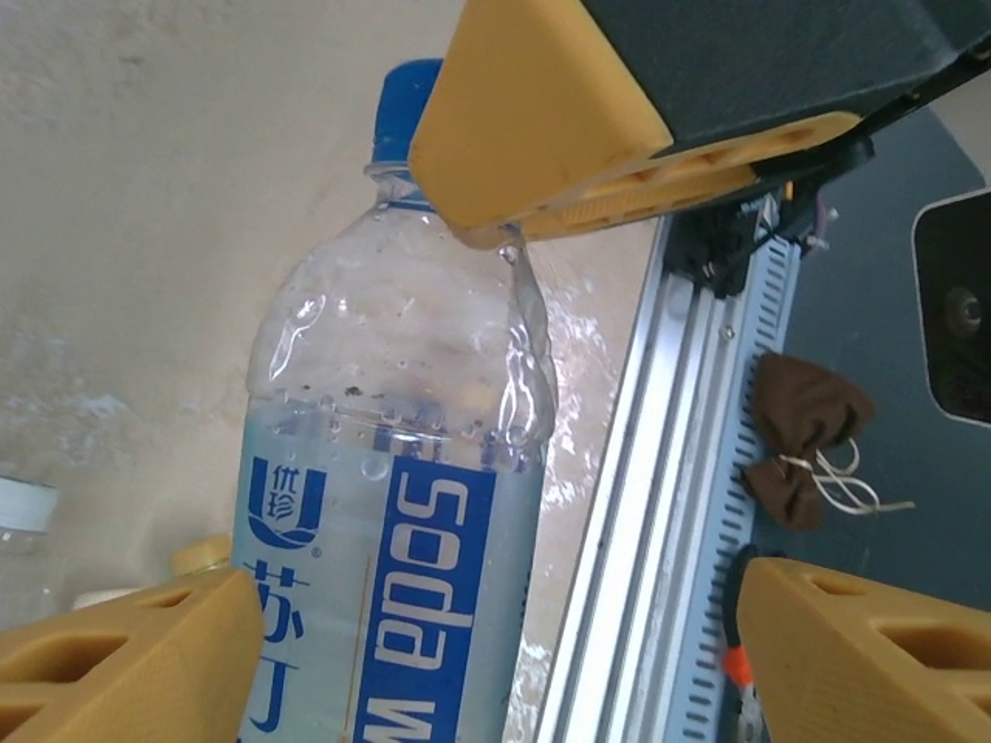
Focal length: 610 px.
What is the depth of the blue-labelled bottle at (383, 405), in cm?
9.7
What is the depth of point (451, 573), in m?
0.09
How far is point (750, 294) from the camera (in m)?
0.48
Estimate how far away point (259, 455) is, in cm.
9.4
